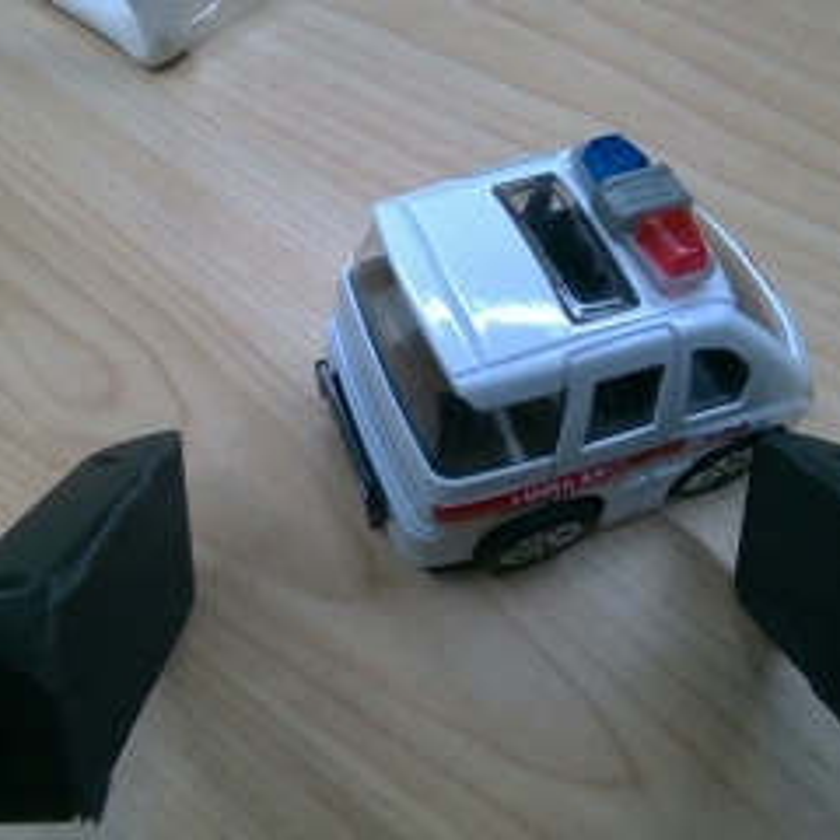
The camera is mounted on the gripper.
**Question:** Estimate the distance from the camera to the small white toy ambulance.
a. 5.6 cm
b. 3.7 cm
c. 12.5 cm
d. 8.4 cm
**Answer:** d. 8.4 cm

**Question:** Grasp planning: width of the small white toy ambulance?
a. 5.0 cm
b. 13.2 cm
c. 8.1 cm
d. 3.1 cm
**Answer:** a. 5.0 cm

